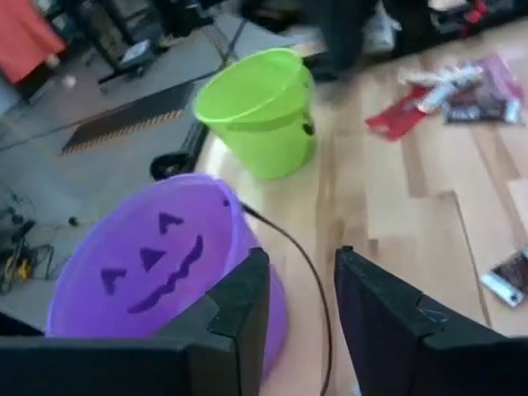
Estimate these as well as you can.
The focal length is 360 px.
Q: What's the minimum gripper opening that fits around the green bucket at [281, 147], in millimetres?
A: ~168 millimetres.
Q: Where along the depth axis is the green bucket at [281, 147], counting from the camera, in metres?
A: ~0.44 metres.
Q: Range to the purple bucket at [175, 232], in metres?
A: ~0.37 metres.
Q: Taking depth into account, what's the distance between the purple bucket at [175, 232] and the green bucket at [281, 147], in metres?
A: ~0.16 metres.
